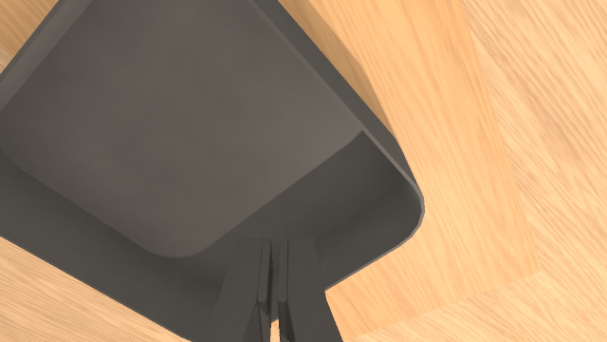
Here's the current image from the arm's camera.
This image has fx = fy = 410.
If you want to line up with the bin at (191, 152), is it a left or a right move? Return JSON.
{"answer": "left"}
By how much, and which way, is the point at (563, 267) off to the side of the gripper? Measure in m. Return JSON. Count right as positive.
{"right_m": 0.238}
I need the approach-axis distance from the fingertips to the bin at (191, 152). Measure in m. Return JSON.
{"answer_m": 0.156}
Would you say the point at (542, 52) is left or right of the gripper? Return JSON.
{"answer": "right"}
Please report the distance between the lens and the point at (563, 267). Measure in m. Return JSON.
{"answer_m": 0.359}
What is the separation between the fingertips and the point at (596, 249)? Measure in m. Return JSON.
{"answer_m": 0.347}
